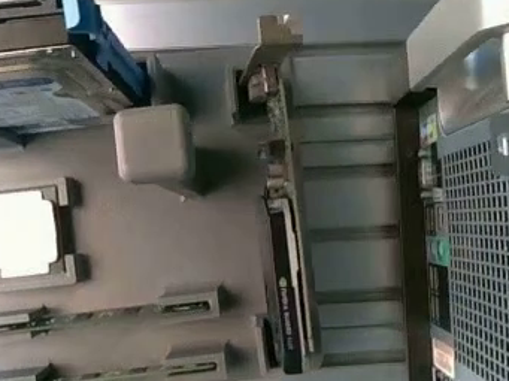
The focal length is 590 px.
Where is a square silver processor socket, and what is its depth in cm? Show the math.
Pixel: (29, 256)
Edges: (24, 187), (32, 288)
Apparent size = √((32 - 24)² + (288 - 187)²) = 101 px
Physical size ≈ 6.1 cm
Distance = focal length · physical size / apparent size = 590 · 6.1 / 101 = 35.6 cm
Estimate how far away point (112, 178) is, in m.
0.364
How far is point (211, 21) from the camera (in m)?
0.383
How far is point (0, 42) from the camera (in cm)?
21.9
